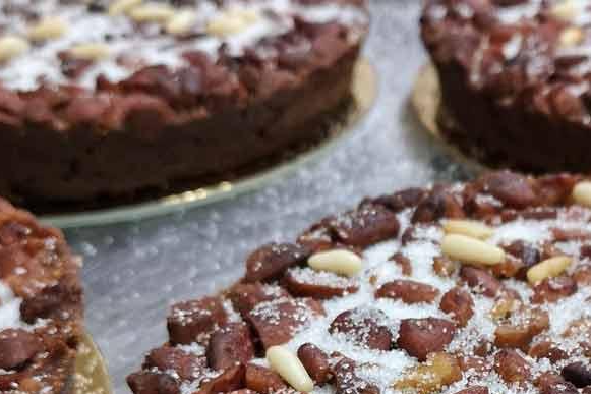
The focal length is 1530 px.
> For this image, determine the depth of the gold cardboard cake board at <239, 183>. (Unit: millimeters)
401 millimeters
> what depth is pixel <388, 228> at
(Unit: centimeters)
33.0 centimeters
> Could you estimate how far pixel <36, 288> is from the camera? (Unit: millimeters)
312 millimeters
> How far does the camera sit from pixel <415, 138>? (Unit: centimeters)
42.6 centimeters
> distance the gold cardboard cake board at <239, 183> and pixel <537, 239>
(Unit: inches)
3.9 inches
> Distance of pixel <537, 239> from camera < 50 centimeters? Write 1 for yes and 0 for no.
1
